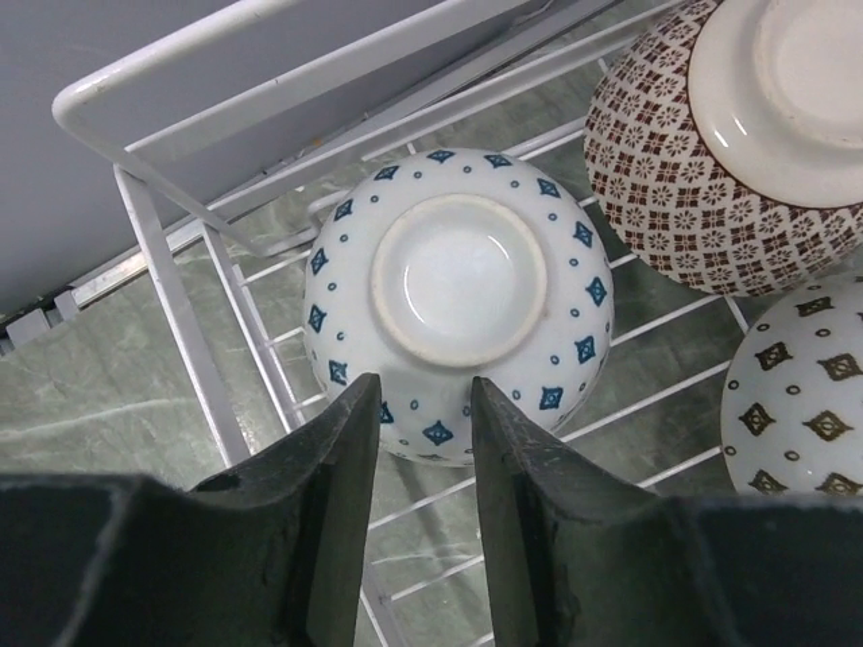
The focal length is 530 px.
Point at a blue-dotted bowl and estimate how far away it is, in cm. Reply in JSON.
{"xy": [460, 268], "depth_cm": 14.7}
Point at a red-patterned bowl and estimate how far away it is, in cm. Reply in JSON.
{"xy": [723, 140], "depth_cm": 15.1}
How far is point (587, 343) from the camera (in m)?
0.157
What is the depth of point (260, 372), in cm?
23.0
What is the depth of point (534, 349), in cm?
14.9
